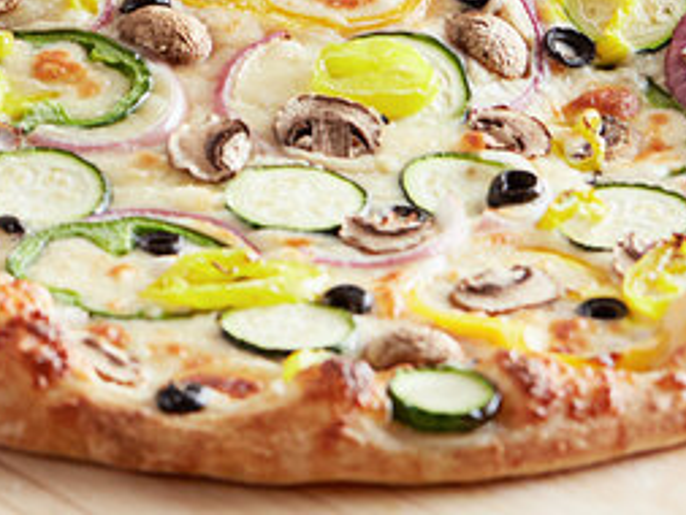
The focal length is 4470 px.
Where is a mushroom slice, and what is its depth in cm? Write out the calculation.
Position in the image: (329, 128)
Opposite edges: (275, 120), (380, 134)
Size in the image = √((380 - 275)² + (134 - 120)²) = 106 px
Real size ≈ 2.5 cm
Distance = focal length · real size / size in the image = 4470 · 2.5 / 106 = 105.4 cm
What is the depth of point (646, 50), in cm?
109.3
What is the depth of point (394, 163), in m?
1.059
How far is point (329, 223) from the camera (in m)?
1.035
